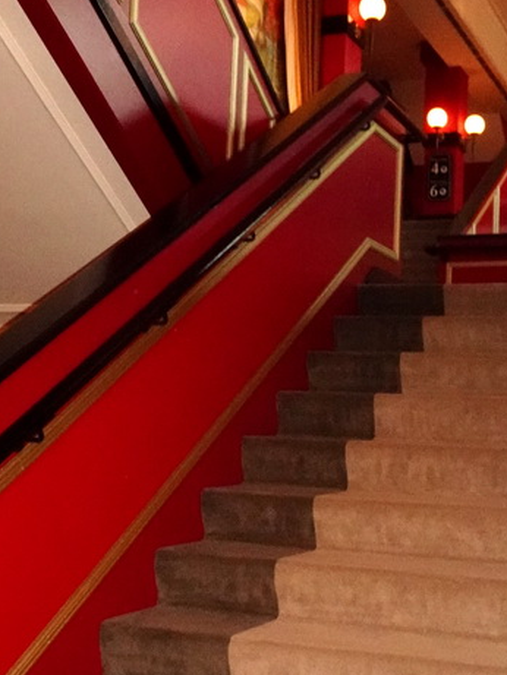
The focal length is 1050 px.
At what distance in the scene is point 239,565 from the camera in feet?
9.92

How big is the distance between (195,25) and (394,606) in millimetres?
2754

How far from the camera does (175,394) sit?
3.31 metres

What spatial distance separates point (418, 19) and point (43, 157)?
265 inches

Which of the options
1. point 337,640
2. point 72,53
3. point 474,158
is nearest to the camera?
point 337,640

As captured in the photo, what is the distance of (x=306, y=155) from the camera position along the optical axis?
4.12 meters

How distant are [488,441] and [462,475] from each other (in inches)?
10.4

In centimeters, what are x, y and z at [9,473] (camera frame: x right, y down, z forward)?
(-59, 33, 262)

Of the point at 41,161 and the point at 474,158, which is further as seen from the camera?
the point at 474,158

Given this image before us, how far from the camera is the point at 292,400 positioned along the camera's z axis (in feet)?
12.6

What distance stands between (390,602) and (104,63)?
209 cm

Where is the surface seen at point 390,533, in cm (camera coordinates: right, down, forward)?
(41, 59, 313)

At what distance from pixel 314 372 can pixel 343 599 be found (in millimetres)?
1341

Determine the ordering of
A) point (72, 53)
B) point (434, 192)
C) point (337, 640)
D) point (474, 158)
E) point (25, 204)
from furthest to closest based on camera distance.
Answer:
point (474, 158)
point (434, 192)
point (25, 204)
point (72, 53)
point (337, 640)

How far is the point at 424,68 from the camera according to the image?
12.2 meters

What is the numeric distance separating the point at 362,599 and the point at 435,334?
1.51 m

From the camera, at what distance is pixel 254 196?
3824 millimetres

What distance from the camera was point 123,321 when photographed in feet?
9.96

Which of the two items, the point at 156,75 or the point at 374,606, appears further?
the point at 156,75

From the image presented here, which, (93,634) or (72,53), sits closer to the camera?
(93,634)

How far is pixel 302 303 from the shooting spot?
13.7ft

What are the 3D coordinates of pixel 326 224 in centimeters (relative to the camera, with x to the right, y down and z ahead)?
(31, -47, 442)

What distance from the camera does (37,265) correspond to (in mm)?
4531
